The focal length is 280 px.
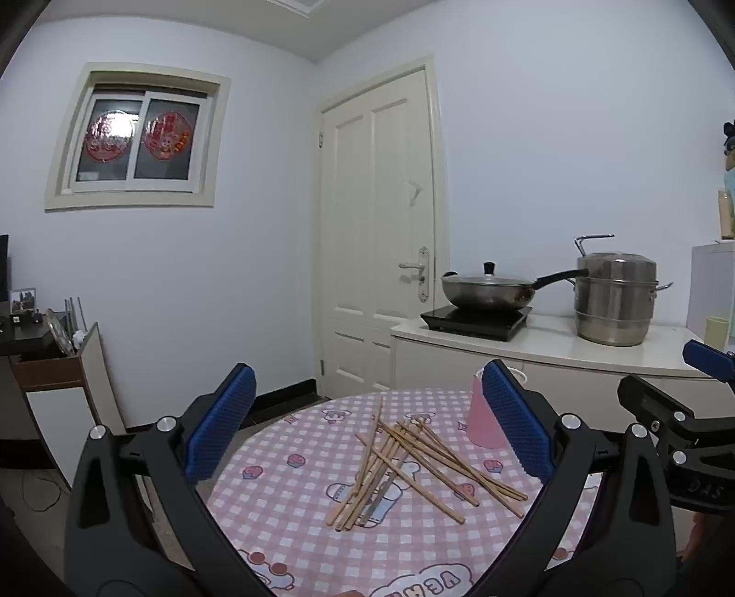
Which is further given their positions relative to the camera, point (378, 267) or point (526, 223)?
point (378, 267)

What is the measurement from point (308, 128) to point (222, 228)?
93.9 centimetres

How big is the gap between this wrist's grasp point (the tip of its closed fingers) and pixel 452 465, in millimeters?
302

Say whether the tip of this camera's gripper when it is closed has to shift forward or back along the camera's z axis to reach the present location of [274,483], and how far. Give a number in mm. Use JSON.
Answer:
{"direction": "forward", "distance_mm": 148}

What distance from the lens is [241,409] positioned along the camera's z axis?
9.5 centimetres

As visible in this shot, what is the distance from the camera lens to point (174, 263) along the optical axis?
1.22m

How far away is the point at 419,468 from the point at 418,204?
1164 millimetres

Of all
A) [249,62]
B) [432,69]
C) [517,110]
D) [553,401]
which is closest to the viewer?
[553,401]

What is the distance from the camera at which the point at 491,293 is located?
737 millimetres

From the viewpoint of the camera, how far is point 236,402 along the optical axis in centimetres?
9.1

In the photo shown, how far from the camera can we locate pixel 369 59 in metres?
1.40

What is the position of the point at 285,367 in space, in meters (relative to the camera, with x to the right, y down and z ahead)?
(-0.552, 0.550, 1.748)

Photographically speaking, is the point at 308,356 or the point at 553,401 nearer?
the point at 553,401

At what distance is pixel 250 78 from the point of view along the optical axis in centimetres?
137.4

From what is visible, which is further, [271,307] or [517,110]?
[271,307]

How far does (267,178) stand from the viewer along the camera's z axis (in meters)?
1.58

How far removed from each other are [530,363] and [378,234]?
41.62 inches

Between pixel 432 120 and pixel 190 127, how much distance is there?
4.479 feet

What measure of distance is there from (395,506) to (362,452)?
11.8 cm

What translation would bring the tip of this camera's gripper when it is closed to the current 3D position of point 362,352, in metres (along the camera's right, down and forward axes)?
(-0.041, 0.359, 1.477)

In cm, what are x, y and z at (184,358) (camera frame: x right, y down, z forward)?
(-100.1, 40.6, 126.4)

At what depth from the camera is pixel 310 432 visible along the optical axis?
0.41 m

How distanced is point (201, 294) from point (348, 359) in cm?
94.5

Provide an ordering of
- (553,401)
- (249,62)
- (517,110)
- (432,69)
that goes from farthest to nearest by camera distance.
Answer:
(249,62)
(432,69)
(517,110)
(553,401)

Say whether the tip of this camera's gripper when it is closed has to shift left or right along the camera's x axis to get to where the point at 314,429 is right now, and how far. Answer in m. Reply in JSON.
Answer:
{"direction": "left", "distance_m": 0.090}

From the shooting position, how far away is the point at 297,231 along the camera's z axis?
69.73 inches

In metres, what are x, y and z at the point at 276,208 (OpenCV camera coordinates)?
(-0.574, -0.462, 1.650)
